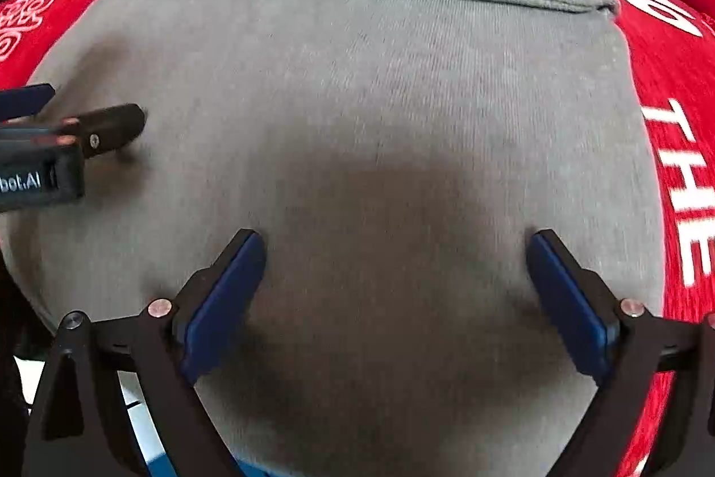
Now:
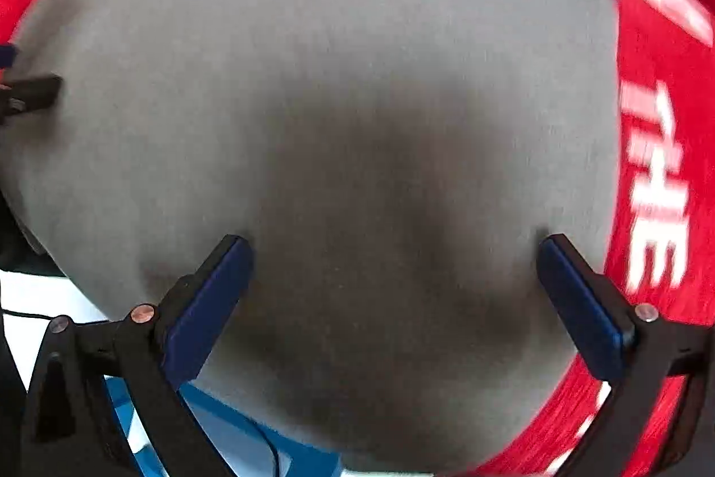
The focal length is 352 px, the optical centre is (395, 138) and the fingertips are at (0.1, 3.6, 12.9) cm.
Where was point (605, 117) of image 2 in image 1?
[634, 131]
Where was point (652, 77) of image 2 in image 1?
[663, 84]
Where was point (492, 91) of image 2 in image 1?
[514, 114]
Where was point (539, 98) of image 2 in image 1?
[564, 119]
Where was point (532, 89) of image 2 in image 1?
[555, 111]
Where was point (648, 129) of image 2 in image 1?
[671, 134]
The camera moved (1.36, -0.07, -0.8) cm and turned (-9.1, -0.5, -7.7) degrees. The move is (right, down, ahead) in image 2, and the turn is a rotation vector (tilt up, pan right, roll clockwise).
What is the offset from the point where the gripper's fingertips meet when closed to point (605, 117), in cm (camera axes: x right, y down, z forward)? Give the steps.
In image 1: (634, 131)
Lens distortion: too large to triangulate
Depth ≈ 13.8 cm
Right of the camera ≈ 9.5 cm
Down from the camera ≈ -0.9 cm
Offset = (right, down, depth) − fingertips = (9.5, -0.9, 13.8) − (0.1, 3.6, 12.9) = (9.4, -4.5, 0.9) cm
Between the fingers? no
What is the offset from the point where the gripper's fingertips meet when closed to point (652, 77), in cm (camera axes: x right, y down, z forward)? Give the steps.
In image 1: (663, 84)
Lens distortion: too large to triangulate
Depth ≈ 16.4 cm
Right of the camera ≈ 15.2 cm
Down from the camera ≈ -3.6 cm
Offset = (right, down, depth) − fingertips = (15.2, -3.6, 16.4) − (0.1, 3.6, 12.9) = (15.1, -7.2, 3.5) cm
Between the fingers? no
